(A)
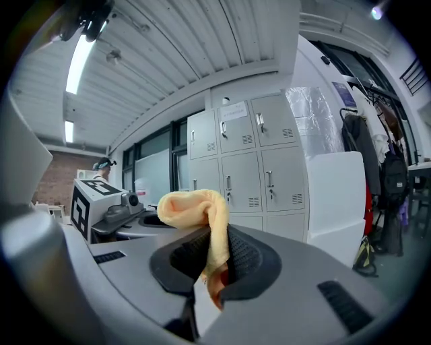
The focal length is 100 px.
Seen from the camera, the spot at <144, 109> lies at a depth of 1795 mm.
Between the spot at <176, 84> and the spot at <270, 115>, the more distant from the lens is the spot at <176, 84>.
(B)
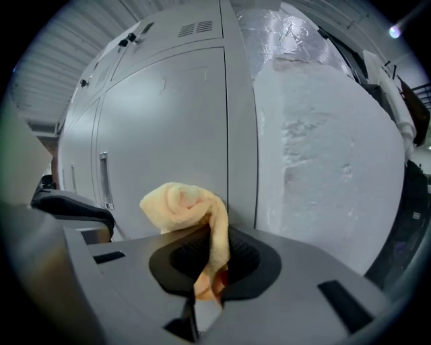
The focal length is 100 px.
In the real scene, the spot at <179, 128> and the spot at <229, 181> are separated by 81 mm, point to point.
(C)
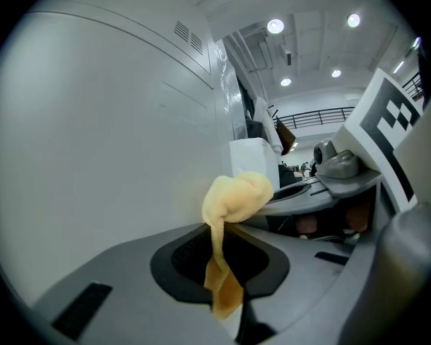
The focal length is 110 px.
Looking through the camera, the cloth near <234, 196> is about 95 mm away.
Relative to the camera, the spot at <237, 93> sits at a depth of 519 mm.
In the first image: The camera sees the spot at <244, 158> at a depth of 725 mm.
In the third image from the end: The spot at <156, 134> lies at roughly 2352 mm from the camera.
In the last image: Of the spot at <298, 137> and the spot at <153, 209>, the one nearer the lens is the spot at <153, 209>.
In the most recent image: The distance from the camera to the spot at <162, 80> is 73 mm.
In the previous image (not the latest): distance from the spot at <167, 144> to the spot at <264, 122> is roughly 105 mm
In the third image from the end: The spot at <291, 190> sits 588 mm from the camera.
